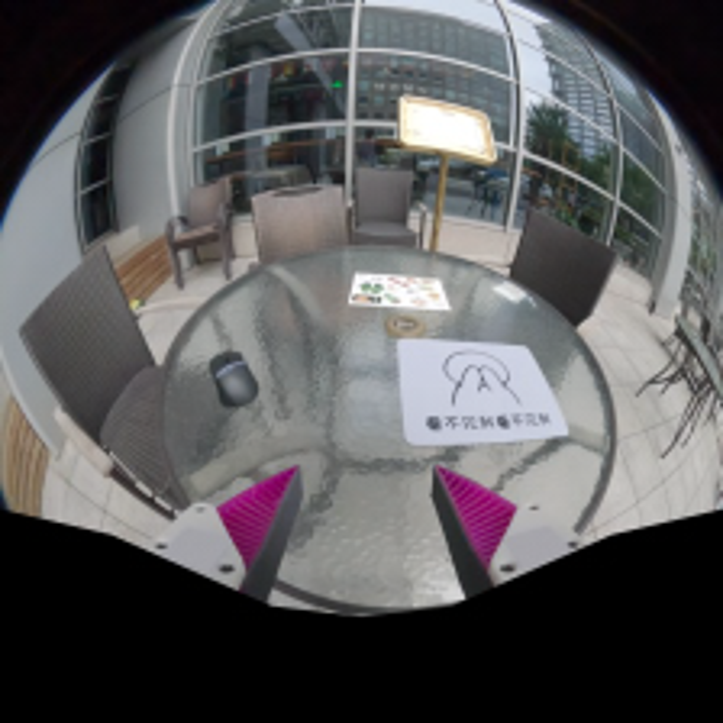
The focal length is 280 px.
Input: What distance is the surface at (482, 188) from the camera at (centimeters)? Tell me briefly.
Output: It's 252.4 centimeters away.
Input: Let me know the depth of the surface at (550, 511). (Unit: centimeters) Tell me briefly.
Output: Roughly 25.2 centimeters from the viewpoint.
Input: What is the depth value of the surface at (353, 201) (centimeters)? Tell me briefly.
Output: It's about 224.6 centimeters away.
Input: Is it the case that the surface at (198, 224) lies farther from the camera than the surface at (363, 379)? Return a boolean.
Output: true
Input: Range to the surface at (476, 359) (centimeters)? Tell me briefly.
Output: About 45.9 centimeters from the camera.
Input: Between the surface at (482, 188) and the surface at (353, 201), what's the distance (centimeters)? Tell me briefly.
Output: 154.2 centimeters or so.
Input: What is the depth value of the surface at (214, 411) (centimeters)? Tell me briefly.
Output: Somewhere near 36.6 centimeters.
